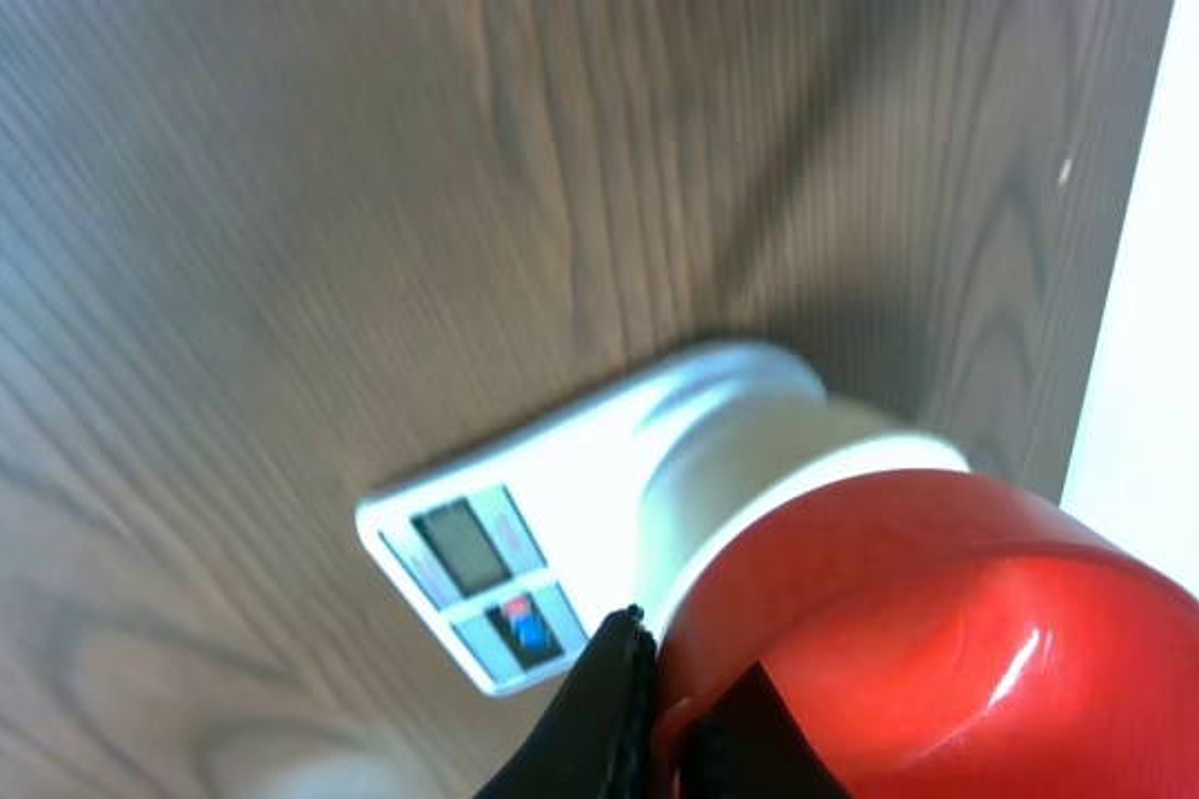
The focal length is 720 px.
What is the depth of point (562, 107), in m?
0.250
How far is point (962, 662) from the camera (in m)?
0.100
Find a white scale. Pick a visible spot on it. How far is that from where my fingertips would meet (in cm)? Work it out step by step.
Where the fingertips would meet: pixel (667, 655), depth ~ 9.5 cm
White scale: pixel (571, 524), depth ~ 33.2 cm
Forward = object depth - fingertip depth = 33.2 - 9.5 = 23.7 cm
Right of the fingertips ~ -4.6 cm
Down from the fingertips ~ 2.3 cm
Total distance = sqrt(forward**2 + right**2 + down**2) = sqrt(23.7**2 + (-4.6)**2 + 2.3**2) = 24.3 cm
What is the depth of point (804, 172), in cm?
31.3
